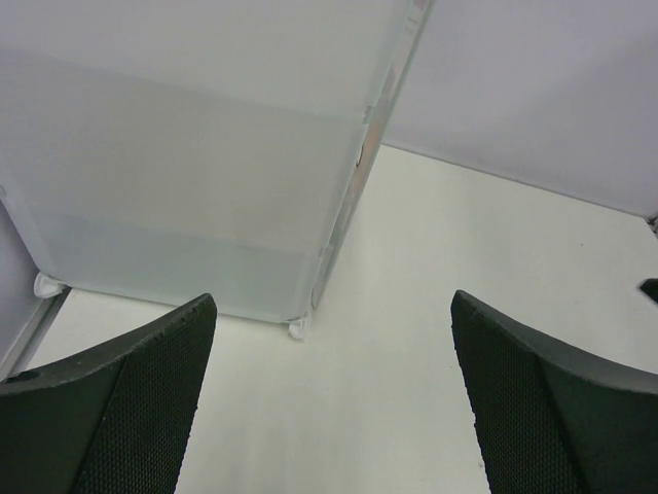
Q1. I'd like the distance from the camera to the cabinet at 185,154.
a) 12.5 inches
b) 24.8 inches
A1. a) 12.5 inches

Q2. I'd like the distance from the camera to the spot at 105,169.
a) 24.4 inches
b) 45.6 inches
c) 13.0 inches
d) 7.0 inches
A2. c) 13.0 inches

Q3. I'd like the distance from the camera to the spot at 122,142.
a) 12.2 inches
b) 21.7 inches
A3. a) 12.2 inches

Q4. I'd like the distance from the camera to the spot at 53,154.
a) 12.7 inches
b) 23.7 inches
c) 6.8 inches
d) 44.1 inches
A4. a) 12.7 inches

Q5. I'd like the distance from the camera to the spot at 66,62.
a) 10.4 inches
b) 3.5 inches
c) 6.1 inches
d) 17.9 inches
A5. a) 10.4 inches

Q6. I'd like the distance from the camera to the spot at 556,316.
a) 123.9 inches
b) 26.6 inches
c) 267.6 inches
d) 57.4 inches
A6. b) 26.6 inches

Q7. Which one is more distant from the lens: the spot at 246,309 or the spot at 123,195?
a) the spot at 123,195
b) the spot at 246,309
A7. b) the spot at 246,309

